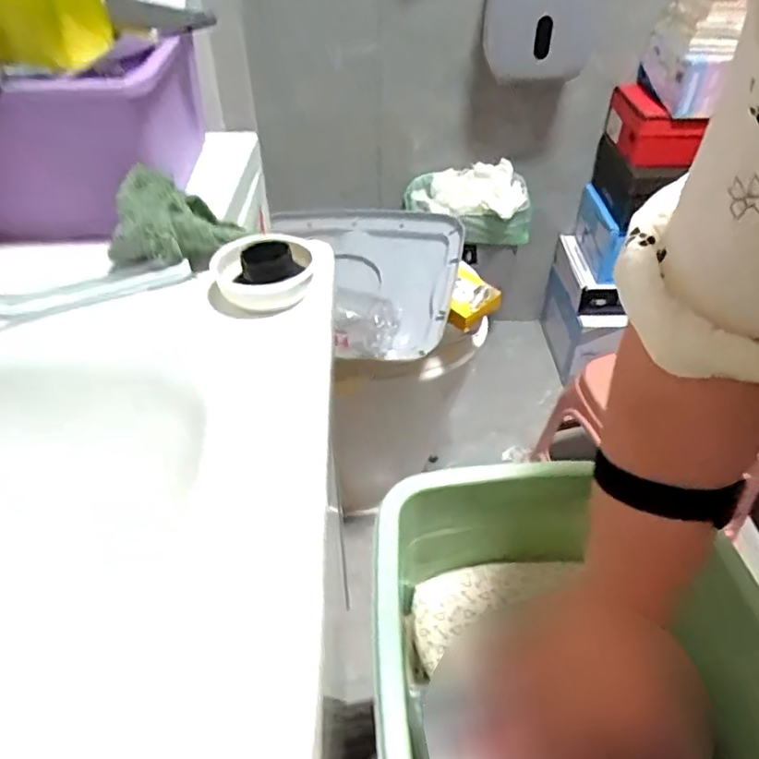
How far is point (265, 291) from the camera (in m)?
0.379
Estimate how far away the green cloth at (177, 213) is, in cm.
40.3
